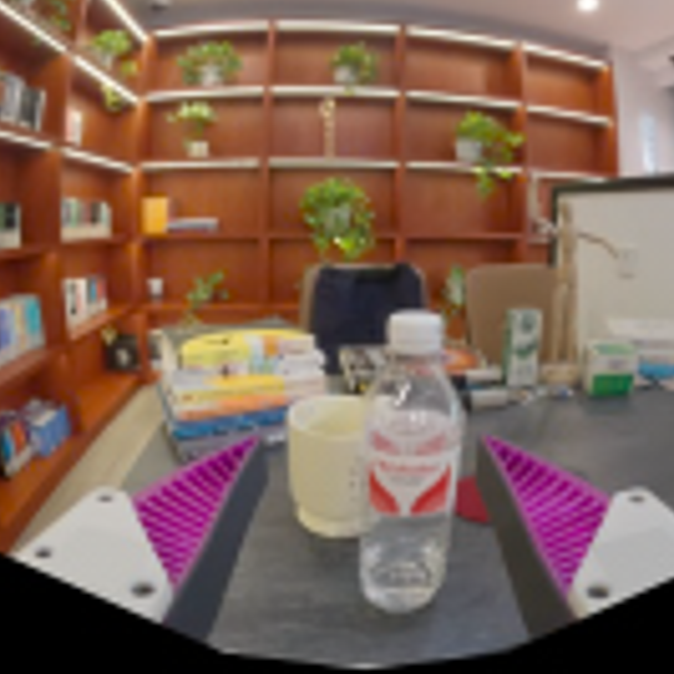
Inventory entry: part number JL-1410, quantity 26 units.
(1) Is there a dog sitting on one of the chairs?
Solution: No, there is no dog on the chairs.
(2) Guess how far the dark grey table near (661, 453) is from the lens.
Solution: The camera is 0.43 meters from the dark grey table near (661, 453).
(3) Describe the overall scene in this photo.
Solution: A gripper with purple ribbed fingers reaches over a dark table holding a bottle, a cup, a stack of books and some small cartons. Chairs stand on the far side of the table. Behind them, reddish-brown wooden shelves hold green potted plants and more books.
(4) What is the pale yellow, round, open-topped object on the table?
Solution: A cup
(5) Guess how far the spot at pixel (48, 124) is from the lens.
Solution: About 1.41 meters.
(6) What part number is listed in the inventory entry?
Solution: The part number listed is JL-1410.
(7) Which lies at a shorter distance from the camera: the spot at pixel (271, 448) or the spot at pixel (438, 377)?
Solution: That would be the spot at pixel (438, 377).
